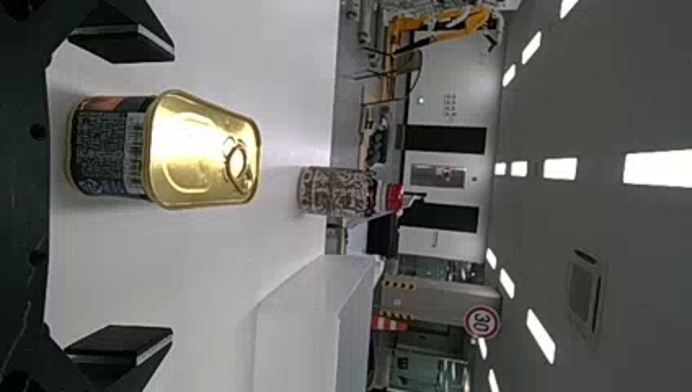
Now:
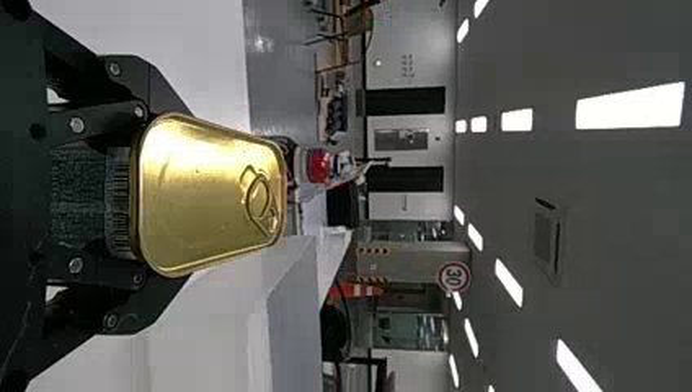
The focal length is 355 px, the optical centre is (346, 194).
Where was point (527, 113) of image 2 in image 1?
[572, 162]
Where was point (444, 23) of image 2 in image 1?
[491, 67]
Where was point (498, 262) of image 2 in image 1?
[530, 312]
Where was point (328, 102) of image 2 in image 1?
[371, 134]
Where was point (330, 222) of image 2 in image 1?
[368, 250]
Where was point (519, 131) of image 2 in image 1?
[562, 179]
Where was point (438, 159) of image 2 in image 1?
[473, 199]
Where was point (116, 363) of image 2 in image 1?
[240, 333]
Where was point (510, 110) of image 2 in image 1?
[553, 157]
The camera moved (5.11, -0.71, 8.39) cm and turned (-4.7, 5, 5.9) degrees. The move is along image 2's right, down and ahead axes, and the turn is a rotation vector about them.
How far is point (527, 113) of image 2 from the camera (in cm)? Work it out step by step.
In image 1: (572, 162)
Lens distortion: small
Without the rotation = (572, 162) rotated by (4.7, -5, -5.9) degrees = (528, 114)
Disparity in x = 528 - 527 = 1 px, too small to triangulate
Depth: about 468.6 cm
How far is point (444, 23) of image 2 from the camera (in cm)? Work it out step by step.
In image 1: (491, 67)
Lens distortion: small
Without the rotation = (491, 67) rotated by (4.7, -5, -5.9) degrees = (445, 25)
Disparity in y = 25 - 23 = 2 px, too small to triangulate
Depth: about 891.1 cm
